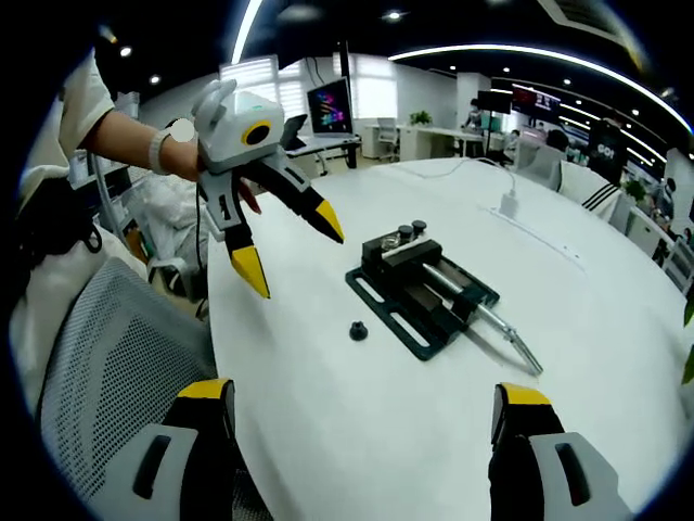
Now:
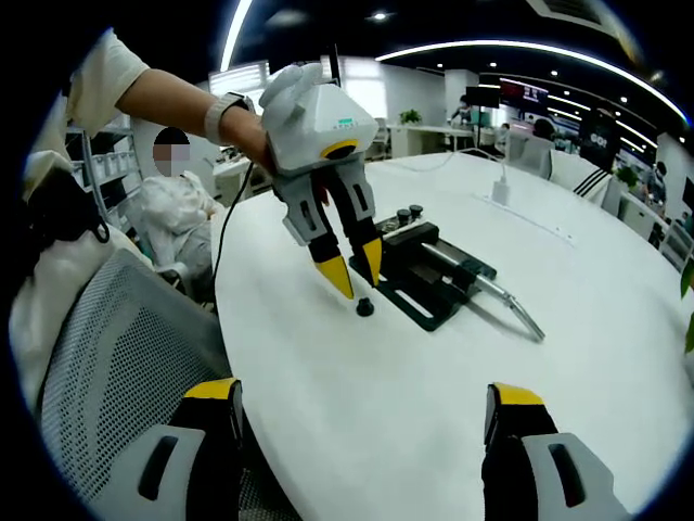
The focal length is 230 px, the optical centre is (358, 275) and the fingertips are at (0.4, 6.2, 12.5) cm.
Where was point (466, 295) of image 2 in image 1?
[465, 324]
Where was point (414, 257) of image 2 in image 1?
[414, 278]
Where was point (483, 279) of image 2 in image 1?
[484, 309]
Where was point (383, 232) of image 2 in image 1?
[382, 250]
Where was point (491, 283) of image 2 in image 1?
[493, 314]
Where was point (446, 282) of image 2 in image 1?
[445, 308]
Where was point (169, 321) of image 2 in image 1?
[160, 331]
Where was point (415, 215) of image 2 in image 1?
[418, 232]
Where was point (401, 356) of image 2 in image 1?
[393, 385]
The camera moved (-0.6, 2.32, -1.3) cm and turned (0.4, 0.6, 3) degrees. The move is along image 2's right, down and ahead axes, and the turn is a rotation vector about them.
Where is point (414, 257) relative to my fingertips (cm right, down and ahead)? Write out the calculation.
Same point in image 1: (414, 278)
Lens distortion: small
With the camera's turn undone = (414, 278) rotated by (-0.4, -0.6, -3) degrees = (412, 277)
Shift in y = 277 - 257 = 20 px
Pixels from centre = 277 - 275 = 2 px
Depth = (focal length * move down - pixels from centre * move ahead) / shift = (230 * 2.32 - 2 * (-1.3)) / 20 = (533.6 - (-2.6)) / 20 = 536.2 / 20 = 26.8 cm
Right of the camera: about 6.8 cm
Down from the camera: about -2.2 cm
Offset = (right, down, depth) - fingertips = (6.8, -2.2, 26.8) - (0.4, 6.2, 12.5) = (6.4, -8.4, 14.3) cm
If I closed now, would that point be between the fingertips? no
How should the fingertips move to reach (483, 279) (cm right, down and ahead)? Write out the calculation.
Same point in image 1: (484, 309)
Lens distortion: too large to triangulate
Depth: about 20.6 cm
Right of the camera: about 12.5 cm
Down from the camera: about 0.4 cm
Offset = (right, down, depth) - fingertips = (12.5, 0.4, 20.6) - (0.4, 6.2, 12.5) = (12.1, -5.8, 8.1) cm
If I closed now, would that point be between the fingertips? no
